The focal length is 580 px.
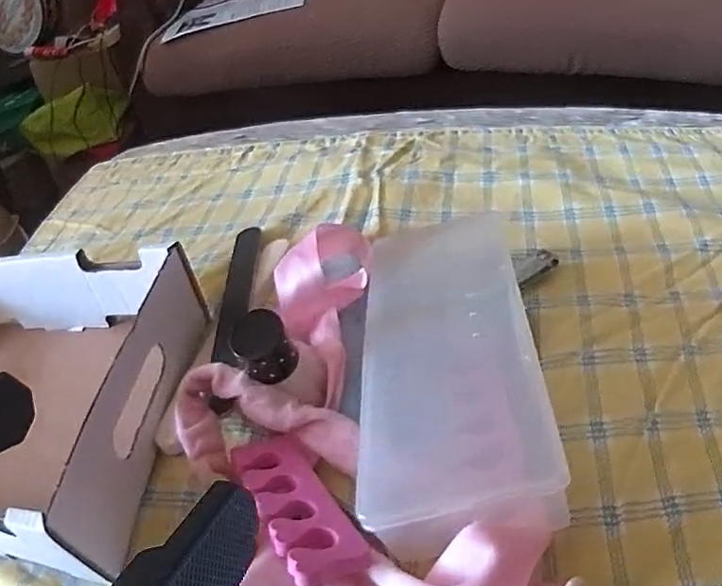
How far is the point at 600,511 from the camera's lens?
226 millimetres

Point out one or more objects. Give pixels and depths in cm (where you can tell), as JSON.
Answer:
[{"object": "table", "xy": [704, 292], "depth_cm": 30.9}, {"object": "clear plastic case", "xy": [458, 368]}]

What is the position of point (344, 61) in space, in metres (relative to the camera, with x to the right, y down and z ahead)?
(-0.043, -0.406, 0.979)

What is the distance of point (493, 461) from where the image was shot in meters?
0.196

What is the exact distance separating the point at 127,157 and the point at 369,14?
562 millimetres

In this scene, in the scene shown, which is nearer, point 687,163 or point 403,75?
point 687,163

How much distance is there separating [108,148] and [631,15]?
116.3cm

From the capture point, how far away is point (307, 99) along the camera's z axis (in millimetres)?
1050

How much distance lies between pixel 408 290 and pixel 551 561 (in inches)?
5.78

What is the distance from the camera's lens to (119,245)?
0.463 metres

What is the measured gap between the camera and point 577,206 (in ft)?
1.294

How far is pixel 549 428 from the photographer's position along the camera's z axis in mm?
198

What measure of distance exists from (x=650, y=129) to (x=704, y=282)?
0.724 feet

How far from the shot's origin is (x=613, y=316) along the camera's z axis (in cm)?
31.1

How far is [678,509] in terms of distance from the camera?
0.708 feet

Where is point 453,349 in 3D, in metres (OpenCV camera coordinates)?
(0.040, 0.024, 0.248)

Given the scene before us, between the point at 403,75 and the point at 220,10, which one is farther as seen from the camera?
the point at 220,10
